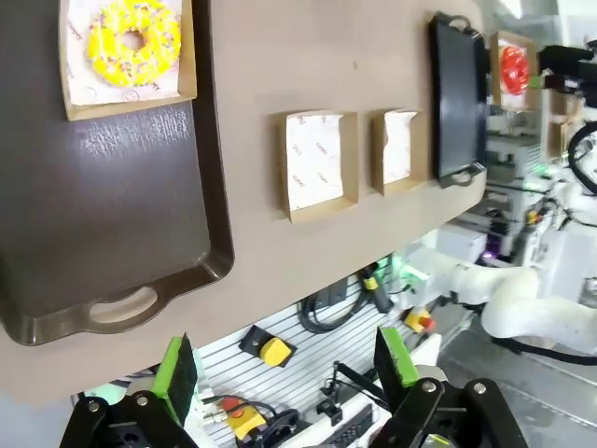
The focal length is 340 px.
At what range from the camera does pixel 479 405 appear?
0.078 metres

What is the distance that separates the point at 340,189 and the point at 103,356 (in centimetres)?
41.5

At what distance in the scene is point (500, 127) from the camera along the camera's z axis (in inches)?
84.50

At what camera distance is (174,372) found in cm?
10.6

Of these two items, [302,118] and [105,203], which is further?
[302,118]

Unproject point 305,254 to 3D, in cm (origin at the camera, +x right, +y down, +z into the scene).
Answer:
(1.9, 3.7, 51.8)

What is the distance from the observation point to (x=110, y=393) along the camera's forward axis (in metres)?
0.449

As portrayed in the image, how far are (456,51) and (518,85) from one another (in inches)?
9.42

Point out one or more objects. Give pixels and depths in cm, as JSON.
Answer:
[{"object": "brown tray", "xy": [102, 215], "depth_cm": 31.7}, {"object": "yellow donut", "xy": [133, 40], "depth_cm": 26.0}]

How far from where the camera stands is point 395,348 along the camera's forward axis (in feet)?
0.384

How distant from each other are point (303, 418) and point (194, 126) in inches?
32.71

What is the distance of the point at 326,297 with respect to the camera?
78.4cm

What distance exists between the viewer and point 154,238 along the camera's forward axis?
0.360 m

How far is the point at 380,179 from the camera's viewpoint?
1.812ft

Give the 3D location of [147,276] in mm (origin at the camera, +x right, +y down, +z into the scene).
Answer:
(-169, 54, 367)

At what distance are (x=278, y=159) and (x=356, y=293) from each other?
21.26 inches

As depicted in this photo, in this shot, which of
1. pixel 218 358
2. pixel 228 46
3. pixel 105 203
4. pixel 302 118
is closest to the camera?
pixel 105 203

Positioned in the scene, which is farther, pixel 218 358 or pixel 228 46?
pixel 218 358
